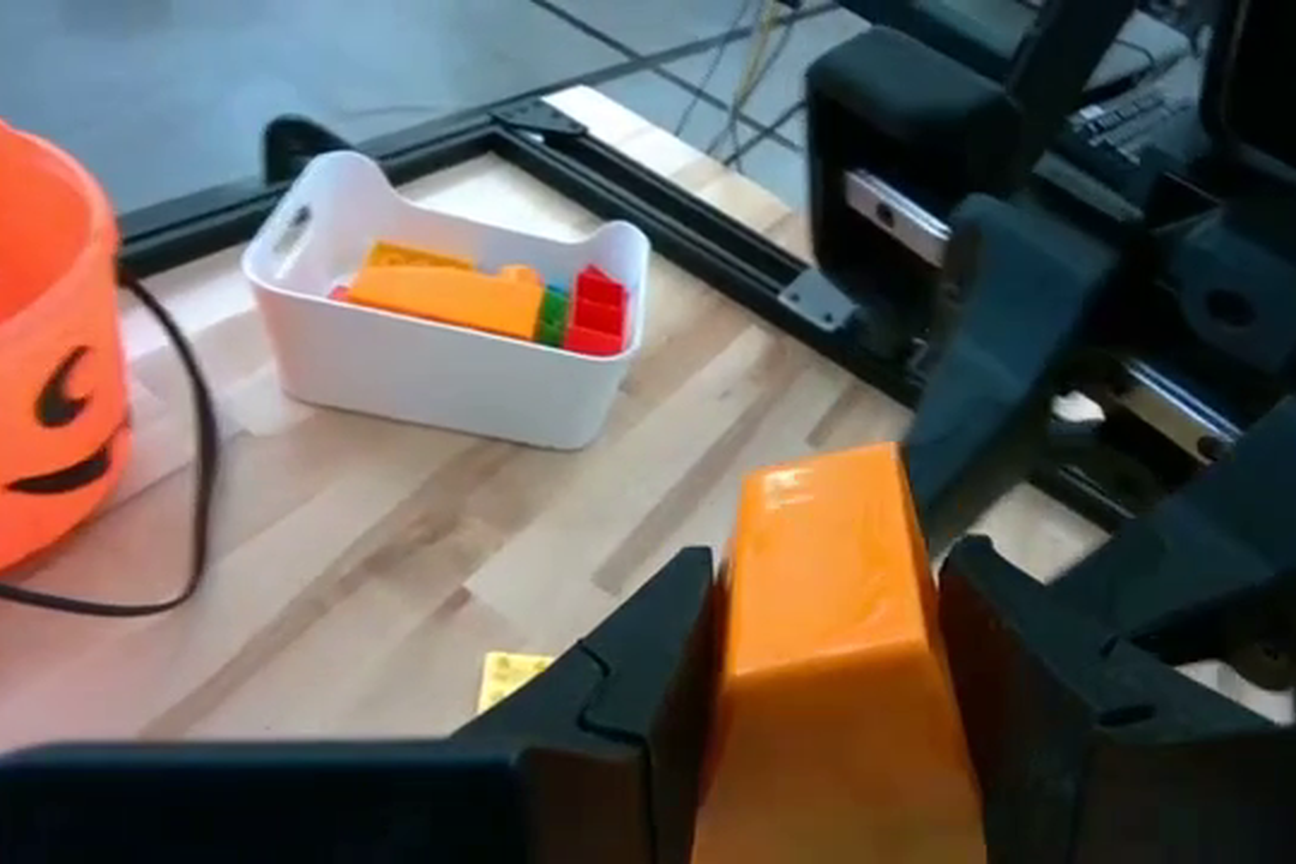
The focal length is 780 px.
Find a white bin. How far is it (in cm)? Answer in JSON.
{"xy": [370, 361], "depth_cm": 40.5}
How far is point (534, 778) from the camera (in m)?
0.040
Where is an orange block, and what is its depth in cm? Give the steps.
Pixel: (452, 296)
Endpoints: (361, 273), (537, 310)
Size in the image = sqrt((537 - 361)^2 + (310 - 273)^2) = 180 px
Real size: about 9.4 cm
Depth = focal length * real size / size in the image = 780 * 9.4 / 180 = 40.7 cm
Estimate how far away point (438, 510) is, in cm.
41.2
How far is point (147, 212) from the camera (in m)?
0.476
